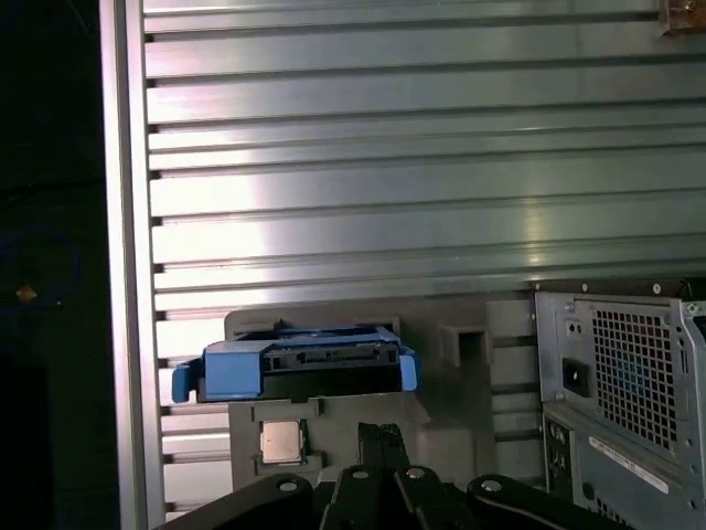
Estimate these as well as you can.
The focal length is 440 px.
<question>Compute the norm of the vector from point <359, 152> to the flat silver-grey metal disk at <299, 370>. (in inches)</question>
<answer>8.7 inches</answer>
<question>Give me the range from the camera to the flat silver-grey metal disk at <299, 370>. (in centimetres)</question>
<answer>21.2 centimetres</answer>
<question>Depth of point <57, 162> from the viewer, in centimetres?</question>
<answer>116.4 centimetres</answer>
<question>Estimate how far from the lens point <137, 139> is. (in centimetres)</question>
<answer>36.9 centimetres</answer>
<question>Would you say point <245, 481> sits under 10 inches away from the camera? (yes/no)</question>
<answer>No</answer>
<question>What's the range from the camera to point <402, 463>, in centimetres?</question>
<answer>12.9 centimetres</answer>
